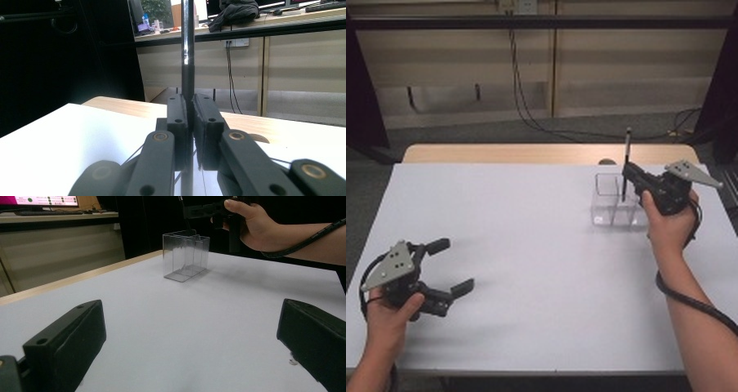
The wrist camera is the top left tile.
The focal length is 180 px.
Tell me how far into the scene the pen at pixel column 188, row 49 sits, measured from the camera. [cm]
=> 10.4 centimetres
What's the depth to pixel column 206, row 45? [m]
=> 1.345 metres
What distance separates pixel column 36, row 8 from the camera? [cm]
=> 115.5 centimetres
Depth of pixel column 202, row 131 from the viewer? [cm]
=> 7.7 centimetres
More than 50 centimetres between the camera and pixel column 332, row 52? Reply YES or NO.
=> YES
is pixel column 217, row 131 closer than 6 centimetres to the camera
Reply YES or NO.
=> NO
